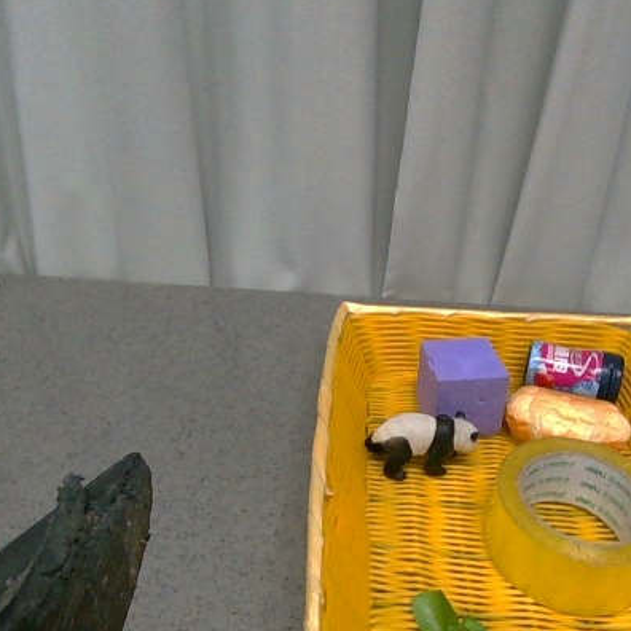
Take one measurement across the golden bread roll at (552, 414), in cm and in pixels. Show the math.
Actual size ≈ 9.2 cm
Edges: (505, 411), (626, 421)
Apparent size = √((626 - 505)² + (421 - 411)²) = 121 px
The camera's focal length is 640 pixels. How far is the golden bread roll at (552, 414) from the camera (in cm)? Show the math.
Distance from the camera = focal length · actual size / apparent size = 640 · 9.2 / 121 = 48.7 cm
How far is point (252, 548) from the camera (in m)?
0.431
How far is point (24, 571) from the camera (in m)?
0.071
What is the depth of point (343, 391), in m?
0.509
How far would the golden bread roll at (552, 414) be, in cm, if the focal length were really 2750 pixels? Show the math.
Distance from the camera = focal length · actual size / apparent size = 2750 · 9.2 / 121 = 209.1 cm
